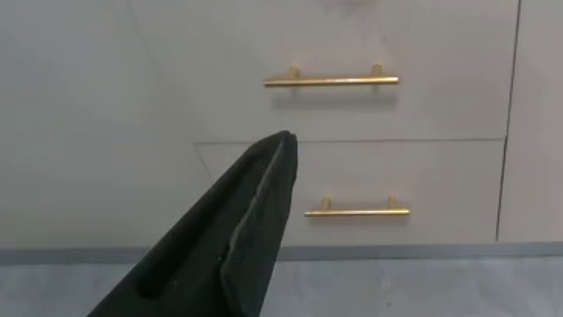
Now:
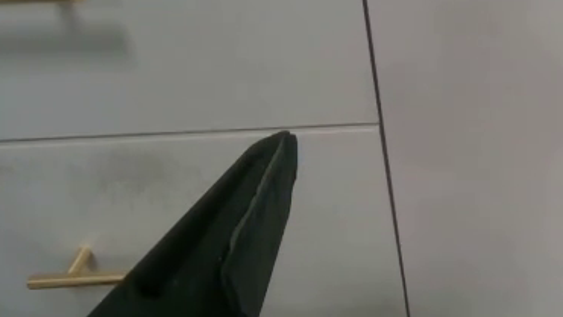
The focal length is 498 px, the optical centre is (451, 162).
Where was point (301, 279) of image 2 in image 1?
[427, 103]
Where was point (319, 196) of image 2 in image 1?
[461, 26]
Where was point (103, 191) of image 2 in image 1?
[329, 14]
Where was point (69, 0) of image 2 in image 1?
out of view
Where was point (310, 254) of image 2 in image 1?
[441, 78]
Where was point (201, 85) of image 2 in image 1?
out of view
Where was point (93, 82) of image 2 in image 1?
out of view
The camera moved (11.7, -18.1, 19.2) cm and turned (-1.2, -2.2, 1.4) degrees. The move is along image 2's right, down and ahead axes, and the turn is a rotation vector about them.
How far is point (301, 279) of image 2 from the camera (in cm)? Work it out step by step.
Same point in image 1: (427, 103)
Lens distortion: small
Corrected for the turn = (427, 103) rotated by (1.2, 2.2, -1.4) degrees = (445, 93)
Shift in y = 93 - 279 = -186 px
Pixels from centre = 93 - 162 = -69 px
Depth = (focal length * move down - pixels from centre * move ahead) / shift = (498 * (-18.1) - (-69) * 19.2) / (-186) = (-9013.8 - (-1324.8)) / (-186) = -7689 / (-186) = 41.3 cm
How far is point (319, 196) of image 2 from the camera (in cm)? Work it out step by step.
Same point in image 1: (461, 26)
Lens distortion: small
Corrected for the turn = (461, 26) rotated by (1.2, 2.2, -1.4) degrees = (477, 14)
Shift in y = 14 - 196 = -182 px
Pixels from centre = 14 - 162 = -148 px
Depth = (focal length * move down - pixels from centre * move ahead) / shift = (498 * (-18.1) - (-148) * 19.2) / (-182) = (-9013.8 - (-2841.6)) / (-182) = -6172.2 / (-182) = 33.9 cm
